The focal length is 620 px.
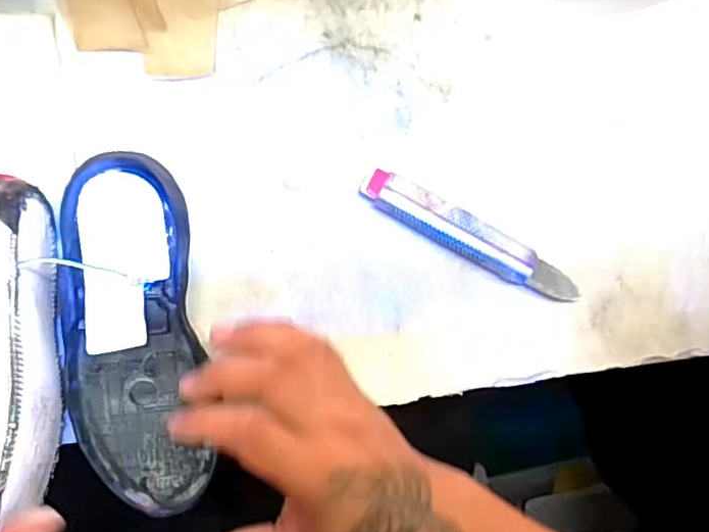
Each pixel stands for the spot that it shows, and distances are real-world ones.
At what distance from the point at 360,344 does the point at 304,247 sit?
7.3 cm

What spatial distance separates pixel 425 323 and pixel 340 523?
15.3 cm

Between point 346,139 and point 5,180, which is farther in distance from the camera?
point 346,139

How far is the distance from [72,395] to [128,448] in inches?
1.76

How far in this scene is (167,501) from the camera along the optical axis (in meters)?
0.35

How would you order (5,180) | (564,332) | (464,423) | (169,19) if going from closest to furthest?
(5,180) → (169,19) → (564,332) → (464,423)

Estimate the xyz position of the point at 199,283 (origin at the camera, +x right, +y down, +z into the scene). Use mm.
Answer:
(-98, 11, 384)

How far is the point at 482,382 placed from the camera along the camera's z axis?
1.399ft

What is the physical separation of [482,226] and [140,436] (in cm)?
25.7

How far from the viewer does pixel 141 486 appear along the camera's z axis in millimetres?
347

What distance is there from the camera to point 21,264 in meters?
0.31

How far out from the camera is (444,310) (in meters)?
0.42

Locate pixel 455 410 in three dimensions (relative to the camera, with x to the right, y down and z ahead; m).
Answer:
(0.182, 0.264, 1.139)

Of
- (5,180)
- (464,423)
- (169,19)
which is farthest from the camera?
(464,423)

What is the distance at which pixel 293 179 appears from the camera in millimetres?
411

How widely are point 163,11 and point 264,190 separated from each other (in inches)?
5.13

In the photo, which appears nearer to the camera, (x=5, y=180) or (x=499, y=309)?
(x=5, y=180)

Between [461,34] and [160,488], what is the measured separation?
358 millimetres

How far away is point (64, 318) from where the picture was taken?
1.116 ft

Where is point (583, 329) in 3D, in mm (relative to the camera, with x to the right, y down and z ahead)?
(159, 45, 447)

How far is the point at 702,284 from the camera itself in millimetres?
467

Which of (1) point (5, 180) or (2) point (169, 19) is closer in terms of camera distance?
(1) point (5, 180)

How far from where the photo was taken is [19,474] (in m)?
0.29
